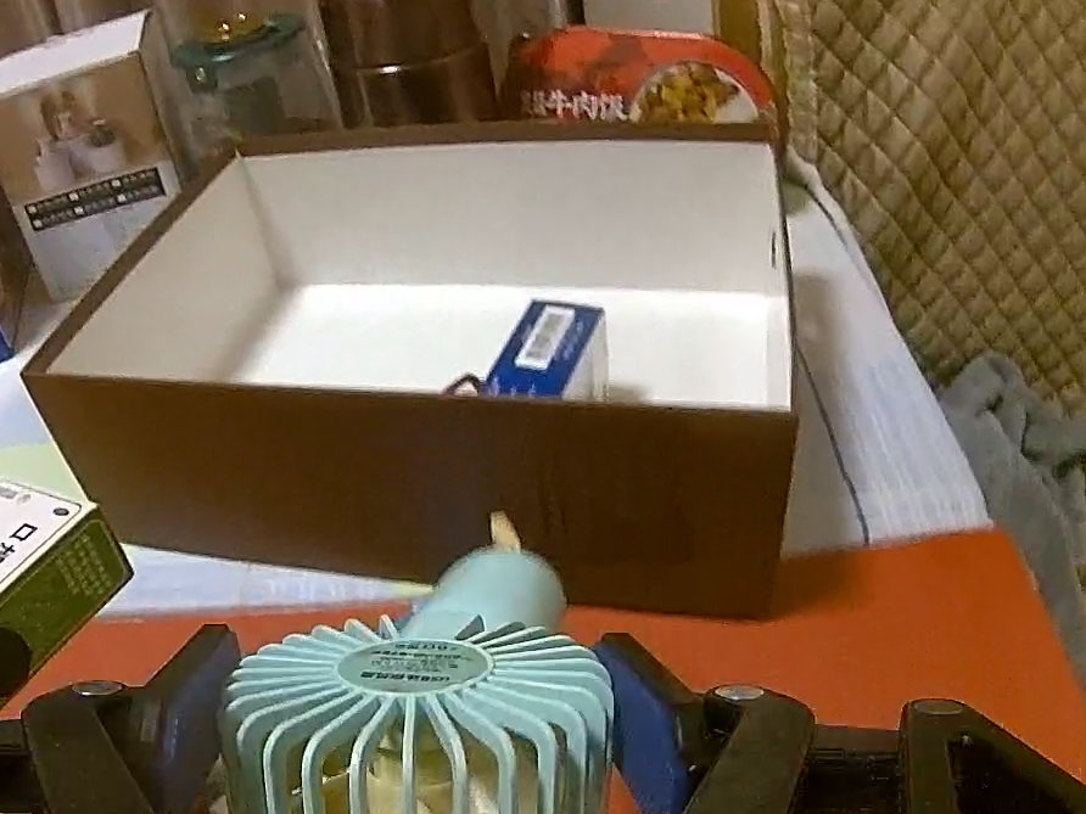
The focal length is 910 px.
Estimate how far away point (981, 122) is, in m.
0.614
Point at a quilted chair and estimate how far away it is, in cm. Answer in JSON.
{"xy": [968, 114], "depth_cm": 60.9}
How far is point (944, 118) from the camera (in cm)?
60.7
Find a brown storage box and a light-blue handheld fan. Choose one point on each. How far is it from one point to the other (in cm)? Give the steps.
Brown storage box: pixel (420, 492), depth ~ 36.7 cm
Light-blue handheld fan: pixel (420, 759), depth ~ 10.9 cm
Offset in the image plane ~ 1.7 cm
Depth offset = 36.7 - 10.9 = 25.8 cm
Distance = sqrt(offset in the image plane**2 + depth offset**2) = sqrt(1.7**2 + 25.8**2) = 25.9 cm
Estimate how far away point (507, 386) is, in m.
0.407
